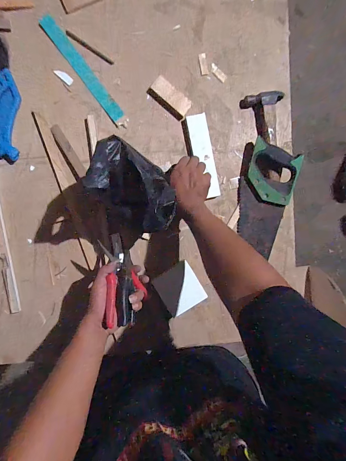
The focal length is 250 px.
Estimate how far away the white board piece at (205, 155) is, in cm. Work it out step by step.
Edges: (192, 115), (210, 199)
Actual size ≈ 21.2 cm
Size in the image = √((210 - 192)² + (199 - 115)²) = 86 px
Distance from the camera = focal length · actual size / size in the image = 250 · 21.2 / 86 = 61.6 cm
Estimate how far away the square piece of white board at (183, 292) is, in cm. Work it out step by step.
Edges: (167, 270), (190, 309)
Actual size ≈ 11.3 cm
Size in the image = √((190 - 167)² + (309 - 270)²) = 45 px
Distance from the camera = focal length · actual size / size in the image = 250 · 11.3 / 45 = 62.8 cm
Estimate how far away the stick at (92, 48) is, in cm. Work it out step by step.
Edges: (65, 31), (114, 64)
Actual size ≈ 14.0 cm
Size in the image = √((114 - 65)² + (64 - 31)²) = 59 px
Distance from the camera = focal length · actual size / size in the image = 250 · 14.0 / 59 = 59.3 cm
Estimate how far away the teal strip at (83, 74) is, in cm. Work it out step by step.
Edges: (42, 16), (120, 119)
Actual size ≈ 30.7 cm
Size in the image = √((120 - 42)² + (119 - 16)²) = 129 px
Distance from the camera = focal length · actual size / size in the image = 250 · 30.7 / 129 = 59.5 cm
